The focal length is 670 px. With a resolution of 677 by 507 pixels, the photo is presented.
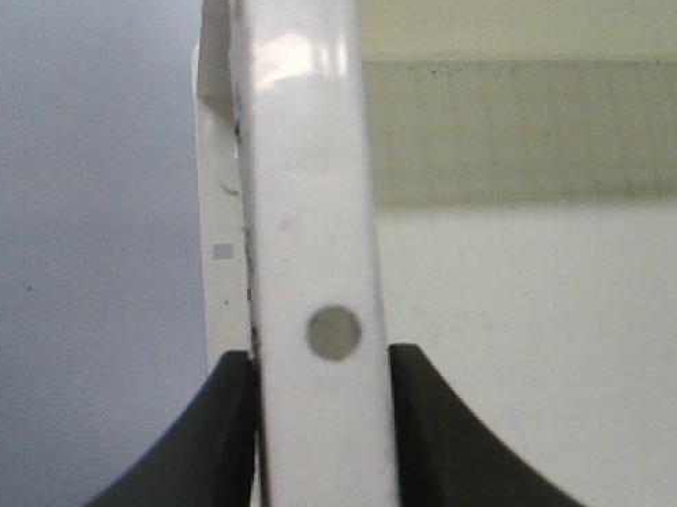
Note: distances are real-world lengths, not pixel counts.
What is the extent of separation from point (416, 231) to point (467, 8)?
0.098 meters

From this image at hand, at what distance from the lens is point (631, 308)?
32.3 centimetres

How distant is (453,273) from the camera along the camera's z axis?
0.311 m

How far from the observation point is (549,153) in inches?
13.14

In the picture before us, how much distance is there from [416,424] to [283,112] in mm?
47

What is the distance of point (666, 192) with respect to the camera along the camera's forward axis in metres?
0.344

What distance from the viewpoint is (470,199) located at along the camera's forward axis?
0.320m

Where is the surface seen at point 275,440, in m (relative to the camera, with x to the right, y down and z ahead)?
(-0.008, 0.024, 0.087)

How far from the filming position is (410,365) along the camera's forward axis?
0.359 feet

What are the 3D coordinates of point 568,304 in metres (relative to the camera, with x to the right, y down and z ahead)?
(0.106, 0.024, 0.316)

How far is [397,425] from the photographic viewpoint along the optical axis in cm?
10.3

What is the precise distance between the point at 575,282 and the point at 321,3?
25.5cm

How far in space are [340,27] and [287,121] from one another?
0.016m

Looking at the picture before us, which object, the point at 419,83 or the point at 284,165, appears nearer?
the point at 284,165

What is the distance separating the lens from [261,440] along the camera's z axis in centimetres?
9.2

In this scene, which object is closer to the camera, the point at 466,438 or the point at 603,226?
the point at 466,438

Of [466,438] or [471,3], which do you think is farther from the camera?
[471,3]

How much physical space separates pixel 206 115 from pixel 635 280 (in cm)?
21.8

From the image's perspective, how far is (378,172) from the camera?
314 mm

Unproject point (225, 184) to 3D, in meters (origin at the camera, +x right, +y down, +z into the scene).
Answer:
(-0.049, -0.030, 0.291)

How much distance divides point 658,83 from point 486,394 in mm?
190
